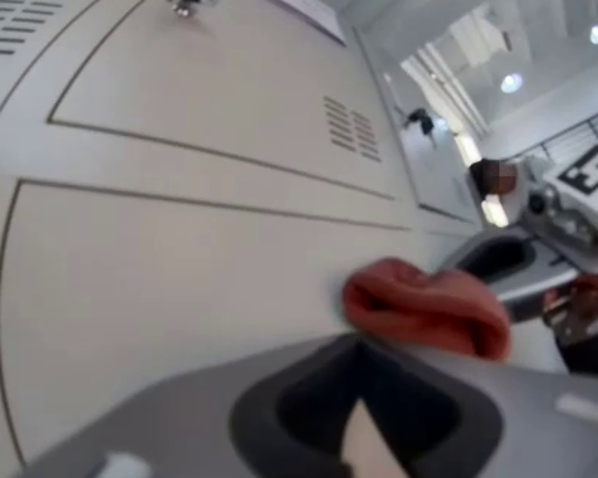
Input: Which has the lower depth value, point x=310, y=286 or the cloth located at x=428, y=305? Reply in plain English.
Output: Measured from the camera, the closer of point x=310, y=286 and the cloth located at x=428, y=305 is the cloth located at x=428, y=305.
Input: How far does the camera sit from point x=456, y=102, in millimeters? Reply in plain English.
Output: The distance between the lens and point x=456, y=102 is 4259mm.
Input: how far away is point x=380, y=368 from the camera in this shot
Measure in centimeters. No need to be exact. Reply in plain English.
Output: Relative to the camera, point x=380, y=368 sits at a depth of 8cm.
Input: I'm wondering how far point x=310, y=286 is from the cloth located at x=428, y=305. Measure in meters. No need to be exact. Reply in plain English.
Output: In the real scene, the cloth located at x=428, y=305 and point x=310, y=286 are separated by 0.06m, point to point.
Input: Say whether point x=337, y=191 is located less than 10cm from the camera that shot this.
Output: no
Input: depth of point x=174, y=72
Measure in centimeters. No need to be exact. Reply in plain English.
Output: Measured from the camera, point x=174, y=72 is 12cm away.
